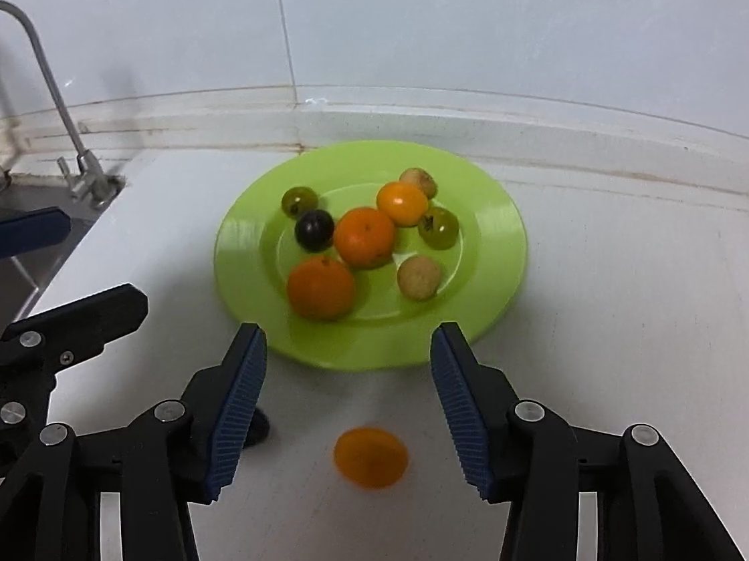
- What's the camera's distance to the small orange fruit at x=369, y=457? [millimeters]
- 168 mm
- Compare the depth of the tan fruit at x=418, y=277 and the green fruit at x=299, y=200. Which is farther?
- the green fruit
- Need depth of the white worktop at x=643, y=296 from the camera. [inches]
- 9.4 in
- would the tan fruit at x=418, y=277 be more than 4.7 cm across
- no
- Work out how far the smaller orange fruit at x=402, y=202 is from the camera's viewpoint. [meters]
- 0.292 m
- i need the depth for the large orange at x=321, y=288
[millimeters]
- 235 mm
